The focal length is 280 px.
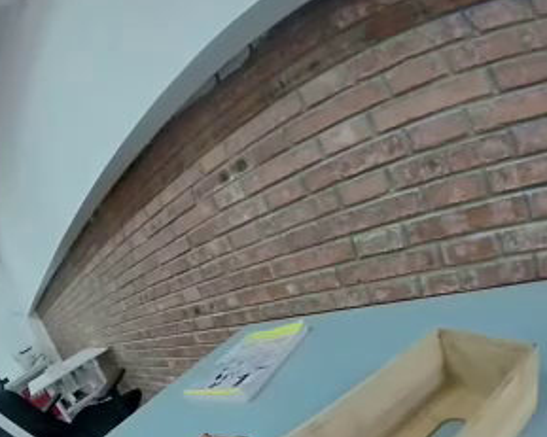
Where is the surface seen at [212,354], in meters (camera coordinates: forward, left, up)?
(0.712, 0.173, -0.359)

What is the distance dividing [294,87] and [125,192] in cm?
80.4

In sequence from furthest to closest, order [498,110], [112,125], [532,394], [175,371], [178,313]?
1. [175,371]
2. [178,313]
3. [112,125]
4. [498,110]
5. [532,394]

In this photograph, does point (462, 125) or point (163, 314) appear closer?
point (462, 125)

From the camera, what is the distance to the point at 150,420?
1.525 ft

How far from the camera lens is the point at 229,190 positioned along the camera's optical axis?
0.825 meters

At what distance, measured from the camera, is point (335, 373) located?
402mm

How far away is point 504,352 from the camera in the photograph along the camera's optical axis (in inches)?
7.77

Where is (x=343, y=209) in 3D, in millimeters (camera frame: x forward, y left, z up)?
(645, -154, 25)

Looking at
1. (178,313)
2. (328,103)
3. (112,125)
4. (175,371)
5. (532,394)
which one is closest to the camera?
(532,394)

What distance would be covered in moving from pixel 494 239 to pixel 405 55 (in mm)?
388

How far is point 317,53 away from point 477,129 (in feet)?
1.178

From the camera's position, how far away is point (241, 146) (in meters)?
0.777

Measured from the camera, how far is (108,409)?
3.805ft

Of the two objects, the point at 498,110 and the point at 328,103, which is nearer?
the point at 498,110

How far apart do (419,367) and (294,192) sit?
0.518m

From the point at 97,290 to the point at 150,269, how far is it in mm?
737

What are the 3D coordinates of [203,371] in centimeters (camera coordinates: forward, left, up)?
(61.5, 17.8, -35.7)

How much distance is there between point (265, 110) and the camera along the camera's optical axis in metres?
0.716

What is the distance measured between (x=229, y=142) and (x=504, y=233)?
2.212 ft

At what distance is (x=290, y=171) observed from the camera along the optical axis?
27.88 inches

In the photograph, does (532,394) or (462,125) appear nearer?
(532,394)

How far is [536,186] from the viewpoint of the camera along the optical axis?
0.415m
